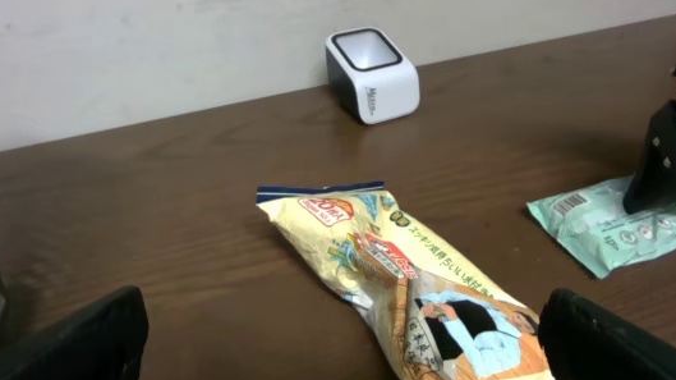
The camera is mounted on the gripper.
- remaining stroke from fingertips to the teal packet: 18.4cm
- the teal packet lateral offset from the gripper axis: 20.5cm right
